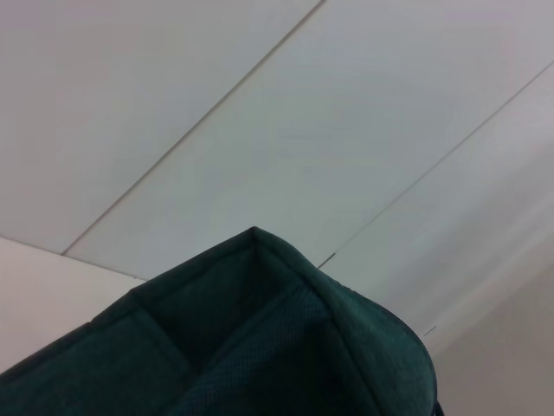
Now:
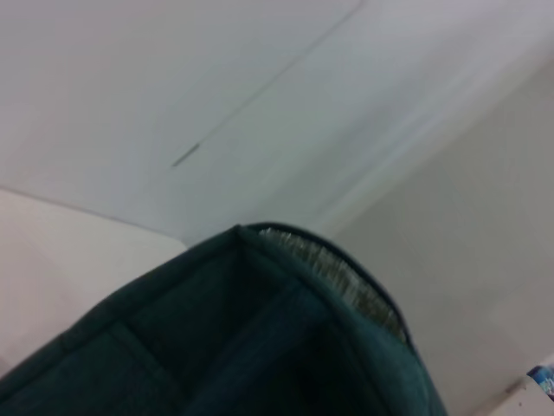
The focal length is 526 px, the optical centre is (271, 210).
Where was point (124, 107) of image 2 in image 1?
[279, 234]
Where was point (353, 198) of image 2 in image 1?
[481, 297]
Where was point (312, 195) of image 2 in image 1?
[436, 295]
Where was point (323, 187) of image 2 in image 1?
[447, 287]
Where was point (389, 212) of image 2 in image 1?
[523, 310]
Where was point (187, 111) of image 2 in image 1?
[325, 232]
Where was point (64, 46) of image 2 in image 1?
[245, 199]
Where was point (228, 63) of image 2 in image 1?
[358, 195]
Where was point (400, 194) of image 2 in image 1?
[533, 292]
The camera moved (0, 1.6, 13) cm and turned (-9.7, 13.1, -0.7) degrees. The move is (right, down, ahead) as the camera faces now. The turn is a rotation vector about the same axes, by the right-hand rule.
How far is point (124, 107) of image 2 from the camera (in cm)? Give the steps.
In image 1: (279, 234)
Lens distortion: small
With the camera's turn undone = (279, 234) rotated by (9.7, -13.1, 0.7) degrees = (157, 143)
Shift in y = 143 - 107 = 36 px
Pixels from centre = 143 - 210 = -67 px
Depth = (focal length * move down - pixels from centre * move ahead) / shift = (526 * 1.6 - (-67) * 13) / 36 = (841.6 - (-871)) / 36 = 1712.6 / 36 = 47.6 cm
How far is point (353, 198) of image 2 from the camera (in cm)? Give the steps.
In image 1: (481, 297)
Lens distortion: small
With the camera's turn undone = (481, 297) rotated by (9.7, -13.1, 0.7) degrees = (349, 206)
Shift in y = 206 - 198 = 8 px, too small to triangulate
Depth by eye: about 141.6 cm
